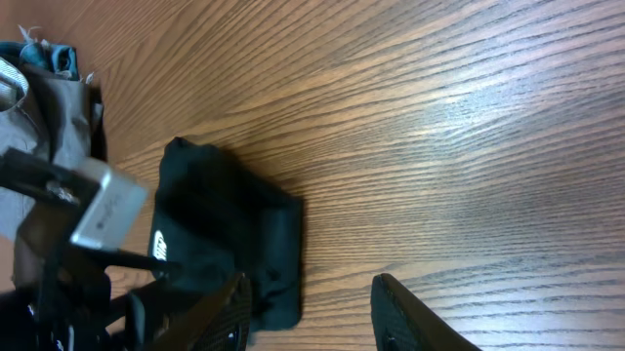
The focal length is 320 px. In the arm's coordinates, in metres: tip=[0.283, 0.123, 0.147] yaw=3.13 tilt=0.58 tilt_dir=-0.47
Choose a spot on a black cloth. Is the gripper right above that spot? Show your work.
Black cloth: pixel (227, 220)
Going straight down, the gripper lands at: (421, 189)
Gap right in the image ≈ -0.160 m
Gap up in the image ≈ -0.043 m
Image right, in the arm's axes = (cos(yaw), sin(yaw)) = (cos(3.13), sin(3.13)) = (-1.000, 0.012)
Image up, in the arm's axes = (-sin(yaw), cos(yaw)) = (-0.012, -1.000)
Move = gap right × image right + gap up × image up = -0.160 × (-1.000, 0.012) + (-0.043) × (-0.012, -1.000) = (0.161, 0.041) m
Goal = tip + move = (0.283, 0.123) + (0.161, 0.041) = (0.444, 0.164) m
Distance to move = √(0.161² + 0.041²) = 0.166 m
Lined up (within 0.02 m)? 0.166 ≥ 0.02, so no
